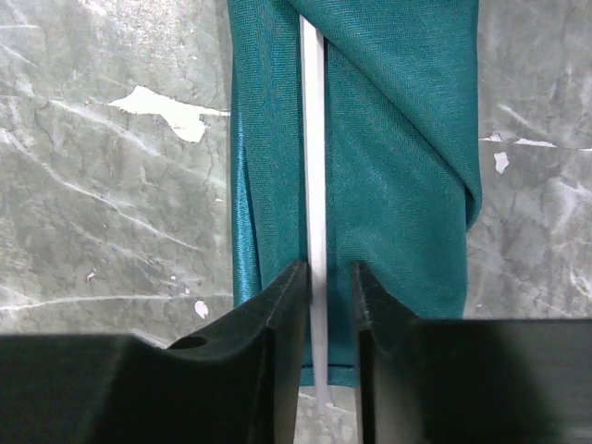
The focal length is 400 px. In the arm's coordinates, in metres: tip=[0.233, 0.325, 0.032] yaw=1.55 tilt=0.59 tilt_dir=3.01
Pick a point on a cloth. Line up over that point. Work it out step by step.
Cloth: pixel (404, 190)
Where the gripper would land: (329, 270)
Error right in the image: about 0.026 m
Error up in the image: about 0.031 m
Image right, in the arm's axes = (cos(yaw), sin(yaw)) = (cos(1.55), sin(1.55)) = (0.021, 1.000)
Image up, in the arm's axes = (-sin(yaw), cos(yaw)) = (-1.000, 0.021)
Move = error right * image right + error up * image up = 0.026 * (0.021, 1.000) + 0.031 * (-1.000, 0.021) = (-0.030, 0.027) m
New position = tip + move = (0.233, 0.325) + (-0.030, 0.027) = (0.203, 0.352) m
Distance to move = sqrt((-0.030)^2 + 0.027^2) = 0.040 m
Lined up before moving (within 0.02 m)? 0.040 >= 0.02, so no
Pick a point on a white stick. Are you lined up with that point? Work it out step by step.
White stick: pixel (312, 39)
Where the gripper would land: (329, 270)
Error right in the image: about -0.005 m
Error up in the image: about 0.079 m
Image right, in the arm's axes = (cos(yaw), sin(yaw)) = (cos(1.55), sin(1.55)) = (0.021, 1.000)
Image up, in the arm's axes = (-sin(yaw), cos(yaw)) = (-1.000, 0.021)
Move = error right * image right + error up * image up = -0.005 * (0.021, 1.000) + 0.079 * (-1.000, 0.021) = (-0.079, -0.003) m
New position = tip + move = (0.233, 0.325) + (-0.079, -0.003) = (0.154, 0.322) m
Distance to move = sqrt((-0.079)^2 + (-0.003)^2) = 0.079 m
Lined up (within 0.02 m)? 0.079 >= 0.02, so no
